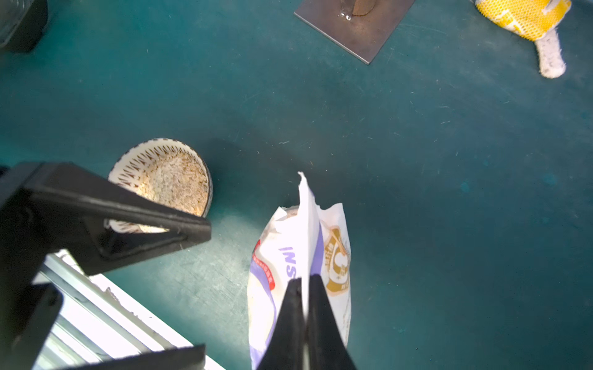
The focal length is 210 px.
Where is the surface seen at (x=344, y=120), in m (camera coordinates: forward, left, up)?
(0.303, -0.071, 0.077)

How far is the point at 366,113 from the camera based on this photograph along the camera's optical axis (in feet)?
1.00

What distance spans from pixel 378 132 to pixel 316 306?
0.896 ft

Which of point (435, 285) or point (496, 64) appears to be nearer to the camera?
point (435, 285)

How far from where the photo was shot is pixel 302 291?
0.260ft

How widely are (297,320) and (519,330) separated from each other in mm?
356

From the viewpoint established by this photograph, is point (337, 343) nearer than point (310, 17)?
Yes

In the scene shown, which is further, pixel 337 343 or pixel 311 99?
pixel 311 99

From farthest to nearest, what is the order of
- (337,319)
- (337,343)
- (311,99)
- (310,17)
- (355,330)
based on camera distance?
(310,17) > (311,99) > (355,330) > (337,319) > (337,343)

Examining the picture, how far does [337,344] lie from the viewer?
0.06m

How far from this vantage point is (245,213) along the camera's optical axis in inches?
10.96

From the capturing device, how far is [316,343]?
0.200 ft

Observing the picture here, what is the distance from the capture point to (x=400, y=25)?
1.095ft

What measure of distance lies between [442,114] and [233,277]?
36.3 centimetres

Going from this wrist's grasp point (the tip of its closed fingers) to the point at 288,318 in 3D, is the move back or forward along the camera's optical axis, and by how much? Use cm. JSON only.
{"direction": "back", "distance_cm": 2.6}

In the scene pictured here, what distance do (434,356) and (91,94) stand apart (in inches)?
22.50

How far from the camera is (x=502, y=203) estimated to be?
11.14 inches

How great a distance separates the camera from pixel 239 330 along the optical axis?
9.95 inches

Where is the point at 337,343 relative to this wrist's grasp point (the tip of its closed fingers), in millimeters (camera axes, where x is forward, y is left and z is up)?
(-35, -11, 5)

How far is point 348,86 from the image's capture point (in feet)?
1.03

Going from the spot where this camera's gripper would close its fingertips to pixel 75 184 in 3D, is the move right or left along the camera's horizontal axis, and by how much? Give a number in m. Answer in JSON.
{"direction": "left", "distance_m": 0.107}

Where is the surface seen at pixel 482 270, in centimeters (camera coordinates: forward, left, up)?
(26.7, -24.0, -11.2)

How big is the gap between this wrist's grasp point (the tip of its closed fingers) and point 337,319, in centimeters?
3.1

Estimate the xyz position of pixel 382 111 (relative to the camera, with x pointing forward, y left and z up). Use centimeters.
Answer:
(30.6, -12.8, 9.0)

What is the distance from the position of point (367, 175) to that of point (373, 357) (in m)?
0.21

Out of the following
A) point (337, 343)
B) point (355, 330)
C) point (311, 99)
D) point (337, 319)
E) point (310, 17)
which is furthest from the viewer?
point (310, 17)

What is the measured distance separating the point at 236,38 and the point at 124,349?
1.365 ft
